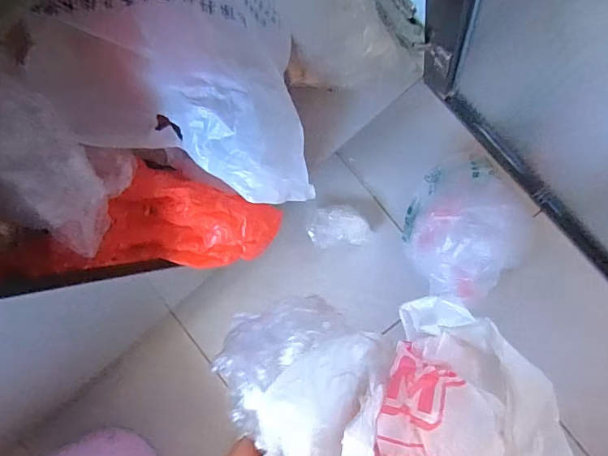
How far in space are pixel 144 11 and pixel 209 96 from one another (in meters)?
0.082

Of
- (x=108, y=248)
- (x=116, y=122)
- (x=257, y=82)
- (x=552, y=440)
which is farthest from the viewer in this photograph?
(x=108, y=248)

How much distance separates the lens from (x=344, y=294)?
2.540ft

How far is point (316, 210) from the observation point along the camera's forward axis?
0.736m

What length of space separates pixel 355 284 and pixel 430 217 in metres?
0.201

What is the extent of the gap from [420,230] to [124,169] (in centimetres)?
39.1

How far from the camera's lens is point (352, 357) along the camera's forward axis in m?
0.339

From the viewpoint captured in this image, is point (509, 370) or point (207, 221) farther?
point (207, 221)

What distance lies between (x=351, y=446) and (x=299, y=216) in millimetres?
522

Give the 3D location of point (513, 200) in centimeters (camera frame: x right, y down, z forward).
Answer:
(26.5, -3.4, 56.1)

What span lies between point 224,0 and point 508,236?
421 millimetres

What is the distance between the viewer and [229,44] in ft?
1.245

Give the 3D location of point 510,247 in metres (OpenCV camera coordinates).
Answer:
(0.267, 0.025, 0.572)

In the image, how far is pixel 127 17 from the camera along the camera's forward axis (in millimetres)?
373

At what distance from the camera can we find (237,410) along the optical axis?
335 millimetres

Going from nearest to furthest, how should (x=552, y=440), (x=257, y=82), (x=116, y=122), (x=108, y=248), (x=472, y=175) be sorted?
(x=552, y=440) → (x=257, y=82) → (x=116, y=122) → (x=108, y=248) → (x=472, y=175)

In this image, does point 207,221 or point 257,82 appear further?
point 207,221

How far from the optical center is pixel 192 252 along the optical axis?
0.523m

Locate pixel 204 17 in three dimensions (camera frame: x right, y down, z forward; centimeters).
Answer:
(-7.9, -16.9, 37.4)

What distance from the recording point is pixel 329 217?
713mm

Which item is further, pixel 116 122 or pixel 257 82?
pixel 116 122

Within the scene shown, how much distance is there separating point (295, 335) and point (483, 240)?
0.333m

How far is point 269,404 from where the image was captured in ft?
1.046
